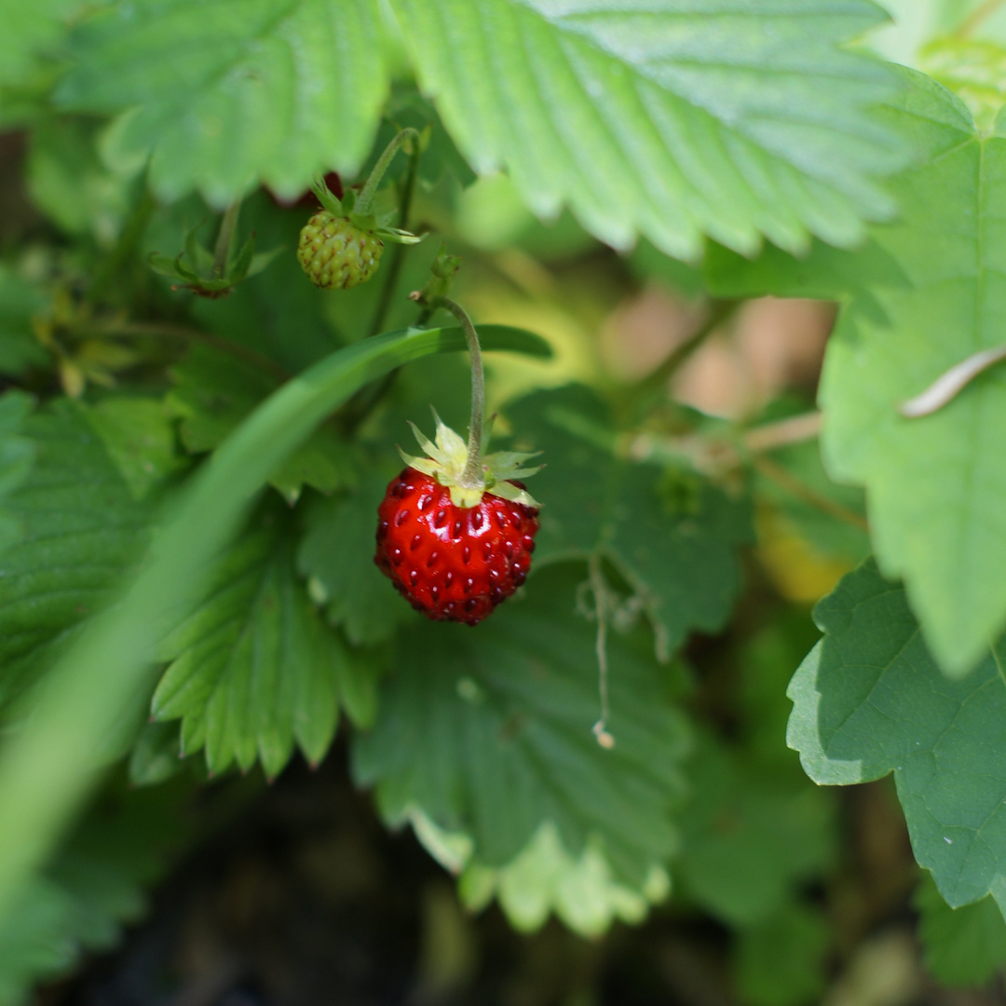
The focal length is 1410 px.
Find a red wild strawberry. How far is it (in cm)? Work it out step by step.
Position in the image: (456, 530)
Edge pixels: (453, 620), (459, 438)
Apparent size = sqrt((459 - 453)^2 + (620 - 438)^2) = 182 px
Real size: about 1.4 cm
Distance from the camera = focal length * real size / apparent size = 1410 * 1.4 / 182 = 10.8 cm
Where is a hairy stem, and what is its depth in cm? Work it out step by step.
Position in the image: (399, 248)
Edge pixels: (378, 334), (418, 145)
Apparent size = sqrt((418 - 378)^2 + (334 - 145)^2) = 193 px
Real size: about 1.7 cm
Distance from the camera = focal length * real size / apparent size = 1410 * 1.7 / 193 = 12.4 cm
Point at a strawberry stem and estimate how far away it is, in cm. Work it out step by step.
Position in the image: (478, 395)
Edge pixels: (460, 305), (480, 488)
Apparent size = sqrt((480 - 460)^2 + (488 - 305)^2) = 184 px
Real size: about 1.4 cm
Distance from the camera = focal length * real size / apparent size = 1410 * 1.4 / 184 = 10.7 cm
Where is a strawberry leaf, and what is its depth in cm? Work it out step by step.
Position in the image: (528, 736)
Edge pixels: (384, 693), (679, 778)
Apparent size = sqrt((679 - 384)^2 + (778 - 693)^2) = 307 px
Real size: about 3.0 cm
Distance from the camera = focal length * real size / apparent size = 1410 * 3.0 / 307 = 13.8 cm
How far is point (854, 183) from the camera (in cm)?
9.9
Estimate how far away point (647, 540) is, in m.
0.14
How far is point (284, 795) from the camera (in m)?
0.17
